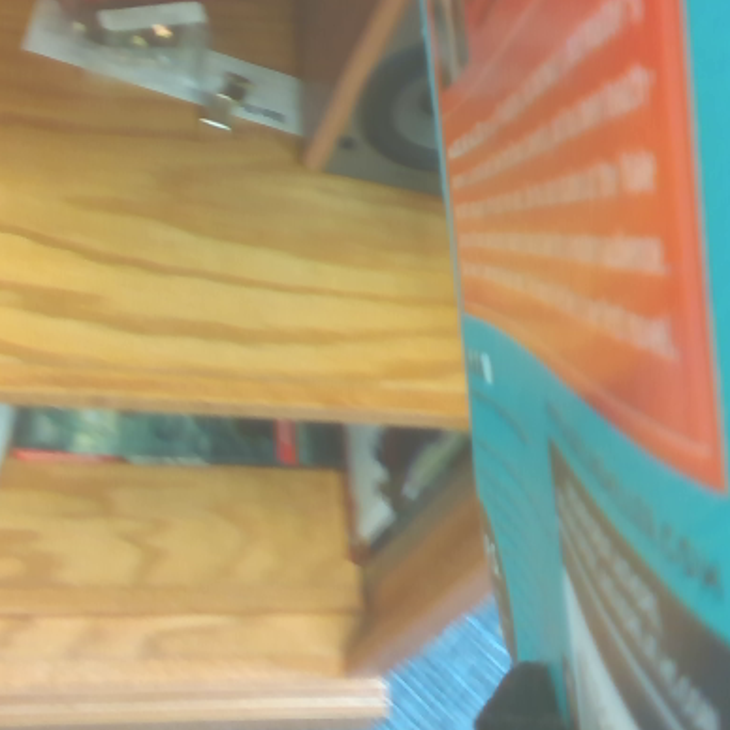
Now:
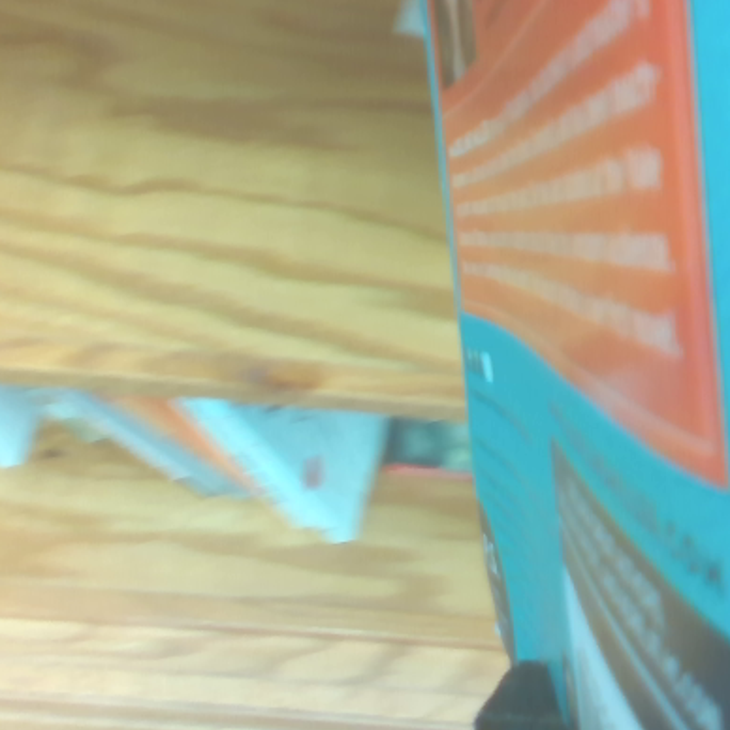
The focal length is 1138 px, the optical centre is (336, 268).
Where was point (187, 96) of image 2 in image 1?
out of view
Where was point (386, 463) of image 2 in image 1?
[12, 450]
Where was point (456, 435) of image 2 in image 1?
[82, 420]
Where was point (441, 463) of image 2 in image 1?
[68, 447]
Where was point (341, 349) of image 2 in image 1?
out of view
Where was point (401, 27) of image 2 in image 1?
[27, 46]
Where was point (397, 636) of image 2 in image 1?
[19, 611]
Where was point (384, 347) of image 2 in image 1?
out of view
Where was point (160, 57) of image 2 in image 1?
out of view
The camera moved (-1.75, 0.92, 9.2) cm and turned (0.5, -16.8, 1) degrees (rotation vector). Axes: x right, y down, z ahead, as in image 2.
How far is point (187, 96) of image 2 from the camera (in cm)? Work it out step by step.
Match in image 1: out of view, so can't triangulate
Estimated depth: about 60.5 cm
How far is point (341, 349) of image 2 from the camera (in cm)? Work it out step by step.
Match in image 1: out of view, so can't triangulate
Estimated depth: about 53.0 cm
